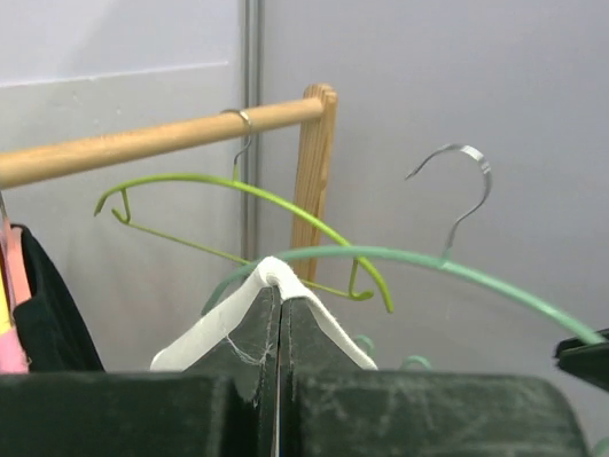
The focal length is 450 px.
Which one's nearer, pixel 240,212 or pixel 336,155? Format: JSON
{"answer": "pixel 336,155"}
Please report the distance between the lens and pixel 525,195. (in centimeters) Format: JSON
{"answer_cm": 63.6}
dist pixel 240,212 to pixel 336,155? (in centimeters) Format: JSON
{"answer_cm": 26.6}
